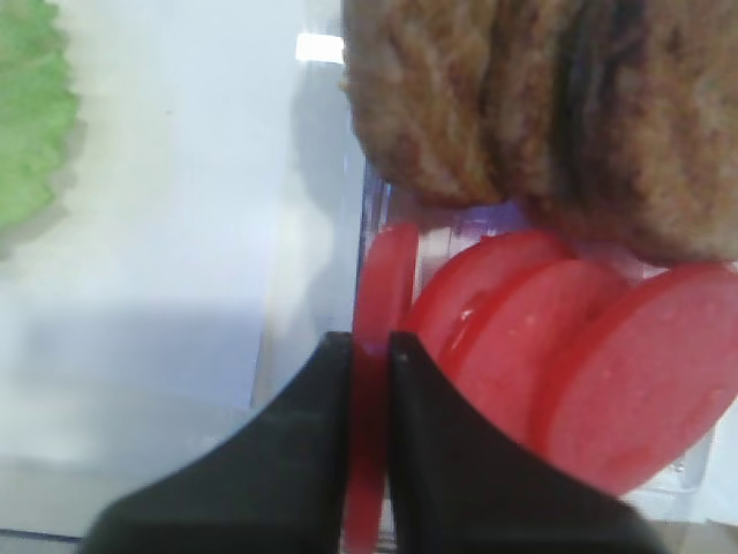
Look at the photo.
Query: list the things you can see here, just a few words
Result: red slices, brown food pieces, green leafy item, dark gripper
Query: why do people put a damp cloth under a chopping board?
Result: it keeps the board from sliding around while you cut.
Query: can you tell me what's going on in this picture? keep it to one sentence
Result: a close-up from above a dark gripper shows red slices and brown, browned-looking food pieces in a container, with something leafy and green off to the left.
Query: Depth of pixel (423, 492) from the viewer, in centimeters? A rough figure will do.
Result: 6
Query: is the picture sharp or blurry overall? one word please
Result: blurry
Query: quick check: pixel (348, 286) or the upright tomato slice located at (371, 335) closer to cam?
Result: upright tomato slice located at (371, 335)
